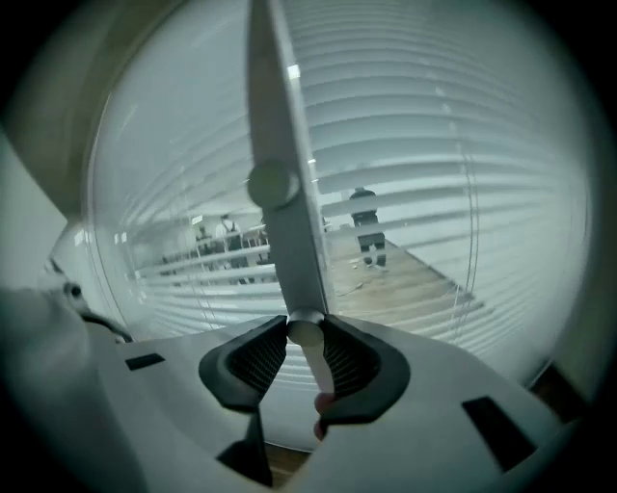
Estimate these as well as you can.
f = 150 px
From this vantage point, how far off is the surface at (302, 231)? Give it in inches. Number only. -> 4.2
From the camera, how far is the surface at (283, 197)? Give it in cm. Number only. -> 9.6
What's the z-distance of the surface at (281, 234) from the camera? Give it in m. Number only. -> 0.107
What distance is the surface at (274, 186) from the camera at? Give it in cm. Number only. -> 9.5
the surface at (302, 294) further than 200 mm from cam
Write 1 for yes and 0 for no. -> 0
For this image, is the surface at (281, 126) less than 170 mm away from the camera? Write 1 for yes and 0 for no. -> 1
